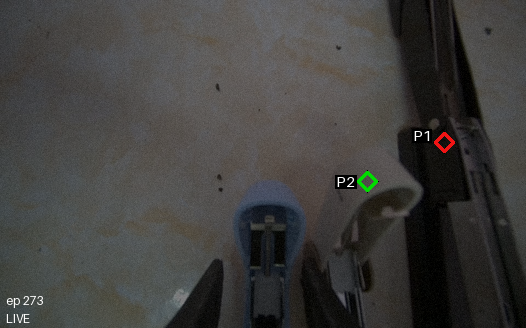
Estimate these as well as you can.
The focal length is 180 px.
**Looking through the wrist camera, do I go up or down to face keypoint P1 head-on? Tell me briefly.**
Up, toward keypoint P1.

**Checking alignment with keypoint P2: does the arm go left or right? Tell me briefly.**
From what I can see, right.

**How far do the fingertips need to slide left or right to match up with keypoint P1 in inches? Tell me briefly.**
Maybe 4.1 inches to the right.

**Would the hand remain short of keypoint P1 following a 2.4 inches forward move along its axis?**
Nope.

